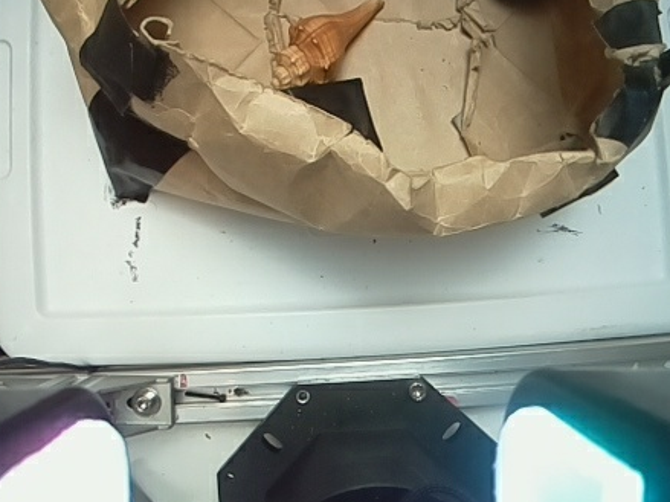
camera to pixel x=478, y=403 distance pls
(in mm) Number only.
288
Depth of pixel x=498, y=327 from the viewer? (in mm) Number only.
289
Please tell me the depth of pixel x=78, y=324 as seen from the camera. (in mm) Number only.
272
